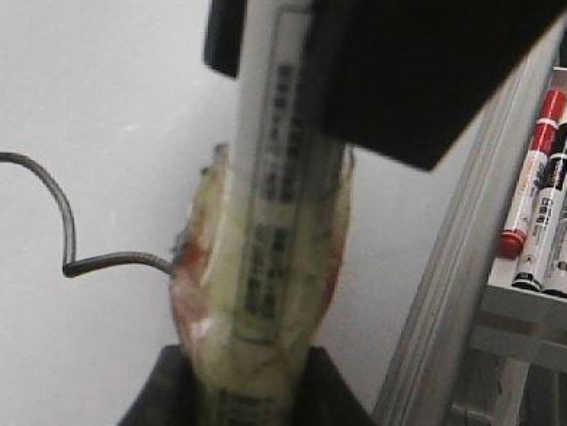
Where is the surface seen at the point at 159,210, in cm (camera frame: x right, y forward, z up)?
(-3.7, 20.8, 0.1)

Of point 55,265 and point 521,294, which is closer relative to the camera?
point 55,265

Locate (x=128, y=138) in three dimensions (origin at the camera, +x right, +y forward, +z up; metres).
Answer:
(-0.047, 0.212, 0.022)

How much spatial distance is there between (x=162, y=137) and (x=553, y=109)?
348mm

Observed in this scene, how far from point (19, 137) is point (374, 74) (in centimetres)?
14.6

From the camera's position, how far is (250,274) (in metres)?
0.09

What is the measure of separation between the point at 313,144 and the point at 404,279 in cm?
15.9

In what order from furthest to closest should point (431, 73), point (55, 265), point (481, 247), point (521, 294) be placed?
point (521, 294)
point (481, 247)
point (55, 265)
point (431, 73)

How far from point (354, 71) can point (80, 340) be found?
13.2 centimetres

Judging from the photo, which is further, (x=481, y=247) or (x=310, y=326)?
(x=481, y=247)

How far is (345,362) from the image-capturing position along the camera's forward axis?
8.42 inches

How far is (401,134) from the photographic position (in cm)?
8.6

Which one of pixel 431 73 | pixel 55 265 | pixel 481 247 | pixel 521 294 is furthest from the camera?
pixel 521 294

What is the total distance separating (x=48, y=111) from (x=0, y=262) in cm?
4.8

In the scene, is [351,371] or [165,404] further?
[351,371]

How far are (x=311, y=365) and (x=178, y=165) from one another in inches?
4.95

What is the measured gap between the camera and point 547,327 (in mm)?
398

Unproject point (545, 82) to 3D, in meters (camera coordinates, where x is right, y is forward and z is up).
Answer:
(0.105, 0.291, 0.052)

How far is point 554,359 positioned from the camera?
416 mm

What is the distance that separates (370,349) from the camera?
217mm

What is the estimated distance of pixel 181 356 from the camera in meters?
0.10

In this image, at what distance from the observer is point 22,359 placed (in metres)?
0.18

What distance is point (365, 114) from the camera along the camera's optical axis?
0.08 metres
